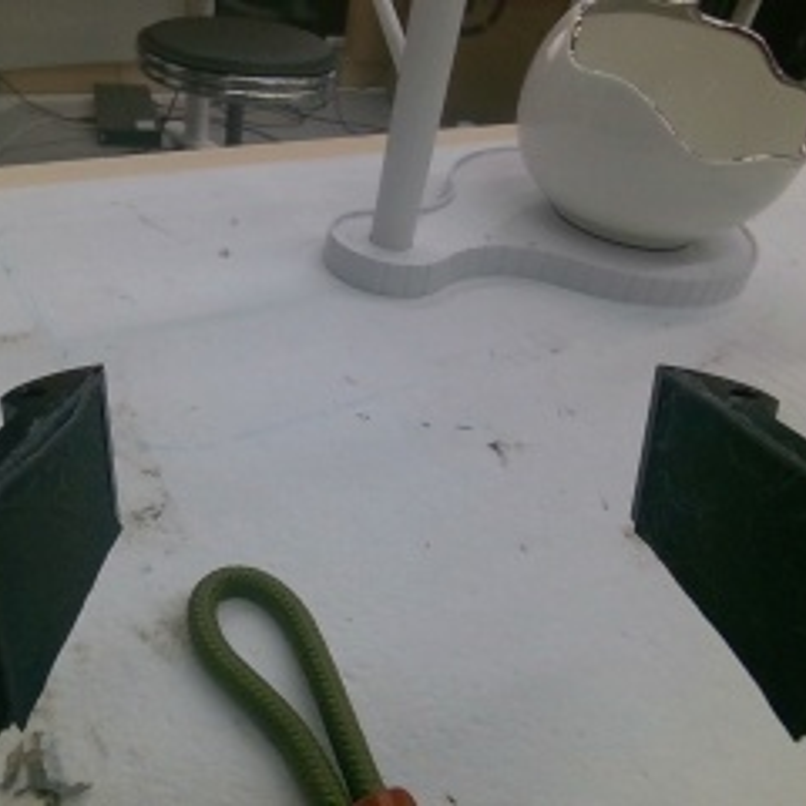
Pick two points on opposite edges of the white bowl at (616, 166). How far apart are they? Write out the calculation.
True size ≈ 12.8 cm
Edge pixels: (532, 64), (785, 190)
Apparent size = √((785 − 532)² + (190 − 64)²) = 283 px
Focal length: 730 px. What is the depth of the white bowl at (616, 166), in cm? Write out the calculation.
Depth = focal length × true size / apparent size = 730 × 12.8 / 283 = 33.0 cm
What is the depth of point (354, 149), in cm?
46.7
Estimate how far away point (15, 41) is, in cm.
165.1
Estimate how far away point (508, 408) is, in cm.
27.0
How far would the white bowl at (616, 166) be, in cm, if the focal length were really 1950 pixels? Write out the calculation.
Depth = focal length × true size / apparent size = 1950 × 12.8 / 283 = 88.2 cm
